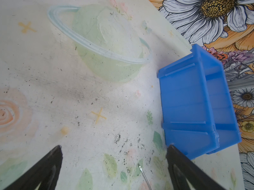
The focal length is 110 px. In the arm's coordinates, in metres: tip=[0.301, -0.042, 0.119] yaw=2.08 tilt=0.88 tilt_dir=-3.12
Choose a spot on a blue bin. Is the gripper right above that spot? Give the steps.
Blue bin: at (197, 107)
Spot straight below the gripper: (82, 139)
Offset right in the picture ≈ 0.213 m
Offset up in the picture ≈ 0.056 m
Picture right, in the arm's axes = (cos(yaw), sin(yaw)) = (cos(2.08), sin(2.08)) = (-0.487, 0.873)
Picture up, in the arm's axes = (-sin(yaw), cos(yaw)) = (-0.873, -0.487)
Move = offset right × picture right + offset up × picture up = 0.213 × (-0.487, 0.873) + 0.056 × (-0.873, -0.487) = (-0.153, 0.159) m
Target = tip + move = (0.301, -0.042) + (-0.153, 0.159) = (0.148, 0.117) m
Distance to move = √((-0.153)² + 0.159²) = 0.221 m
Lined up (within 0.02 m)? 0.221 ≥ 0.02, so no
